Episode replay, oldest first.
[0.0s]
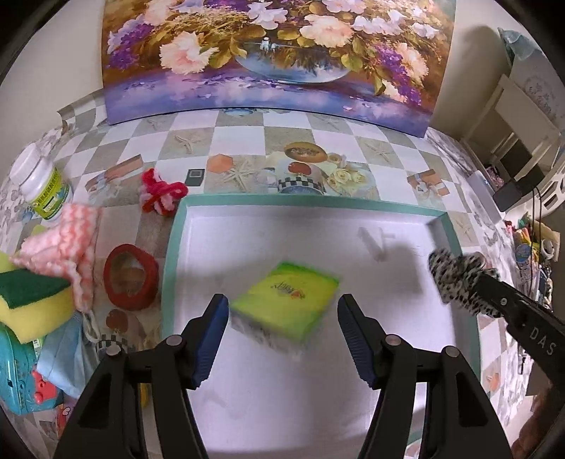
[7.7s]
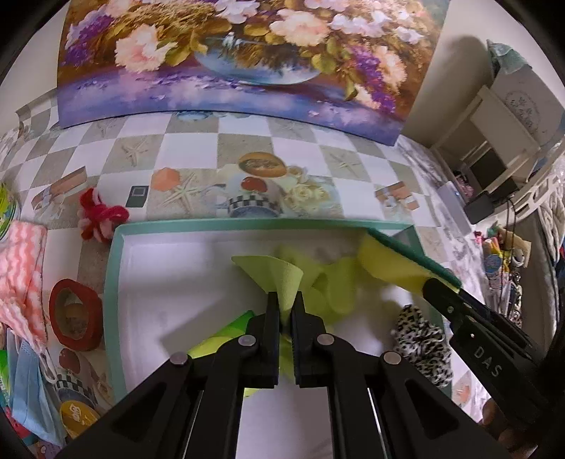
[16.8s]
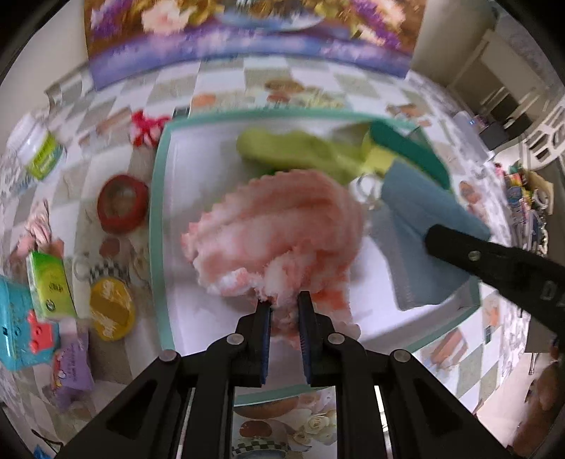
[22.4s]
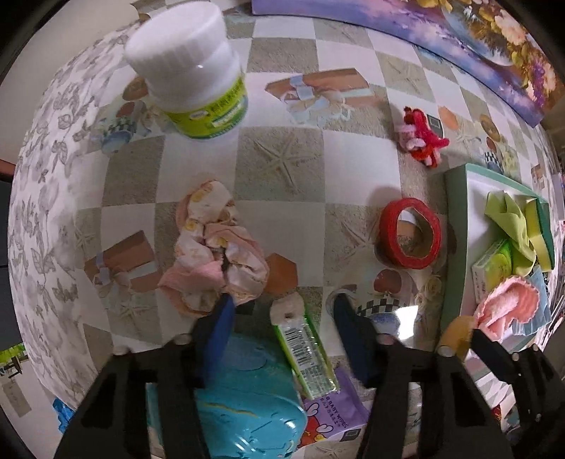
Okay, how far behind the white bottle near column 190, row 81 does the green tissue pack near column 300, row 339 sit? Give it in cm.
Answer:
3.0
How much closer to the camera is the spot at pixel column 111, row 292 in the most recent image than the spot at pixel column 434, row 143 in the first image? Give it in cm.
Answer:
19.0
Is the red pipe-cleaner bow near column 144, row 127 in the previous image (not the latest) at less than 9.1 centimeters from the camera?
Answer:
no
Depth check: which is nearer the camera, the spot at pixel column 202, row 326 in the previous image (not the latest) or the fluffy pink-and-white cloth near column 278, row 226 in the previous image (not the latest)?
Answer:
fluffy pink-and-white cloth near column 278, row 226 in the previous image (not the latest)
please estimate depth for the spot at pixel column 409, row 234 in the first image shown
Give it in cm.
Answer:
21.7
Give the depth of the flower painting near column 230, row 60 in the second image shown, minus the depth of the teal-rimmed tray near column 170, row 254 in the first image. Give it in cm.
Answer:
5.0
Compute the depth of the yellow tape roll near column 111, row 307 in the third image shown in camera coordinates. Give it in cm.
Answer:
12.5
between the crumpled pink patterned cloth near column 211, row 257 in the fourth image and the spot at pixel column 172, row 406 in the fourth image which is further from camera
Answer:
crumpled pink patterned cloth near column 211, row 257 in the fourth image
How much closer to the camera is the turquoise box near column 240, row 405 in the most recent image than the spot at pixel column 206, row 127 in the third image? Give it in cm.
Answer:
10.5
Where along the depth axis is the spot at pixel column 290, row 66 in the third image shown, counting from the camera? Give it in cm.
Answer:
24.5
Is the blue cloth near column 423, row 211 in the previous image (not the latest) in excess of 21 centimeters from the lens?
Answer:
no
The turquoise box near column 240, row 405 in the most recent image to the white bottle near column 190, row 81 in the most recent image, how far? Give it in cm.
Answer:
15.1
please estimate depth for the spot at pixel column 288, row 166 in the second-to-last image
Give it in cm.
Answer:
13.9
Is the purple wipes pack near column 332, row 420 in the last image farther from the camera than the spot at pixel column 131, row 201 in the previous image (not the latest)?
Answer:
no
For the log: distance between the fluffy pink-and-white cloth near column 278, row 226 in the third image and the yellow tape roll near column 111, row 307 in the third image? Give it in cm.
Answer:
14.4
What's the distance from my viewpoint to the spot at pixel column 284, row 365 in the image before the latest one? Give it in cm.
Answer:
14.6
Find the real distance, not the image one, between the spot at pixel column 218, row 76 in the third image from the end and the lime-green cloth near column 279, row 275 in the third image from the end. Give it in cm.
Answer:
26.0
